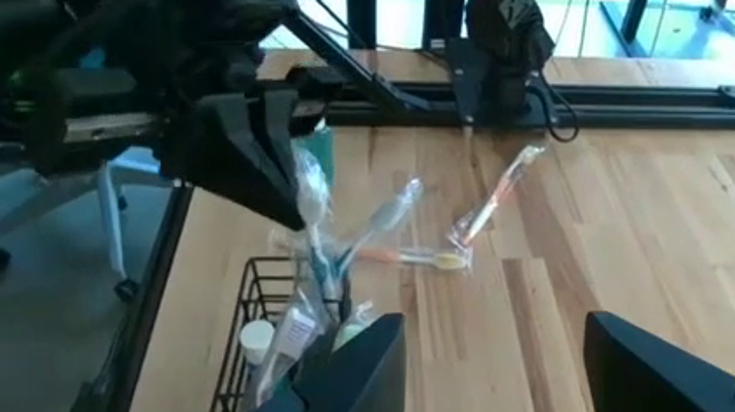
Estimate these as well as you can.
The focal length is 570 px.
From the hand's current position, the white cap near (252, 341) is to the left.
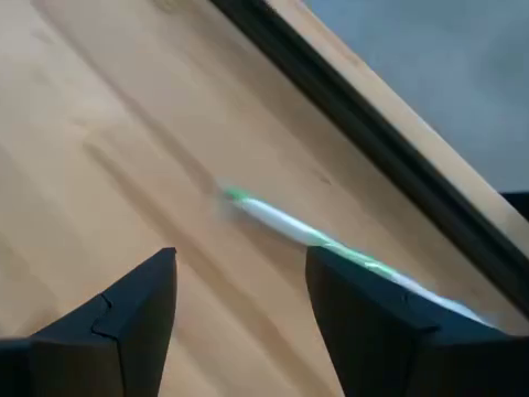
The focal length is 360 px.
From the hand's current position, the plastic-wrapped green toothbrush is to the right.
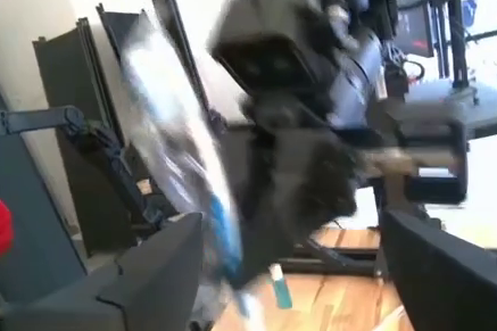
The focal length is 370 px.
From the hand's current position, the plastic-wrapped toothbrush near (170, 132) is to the left.
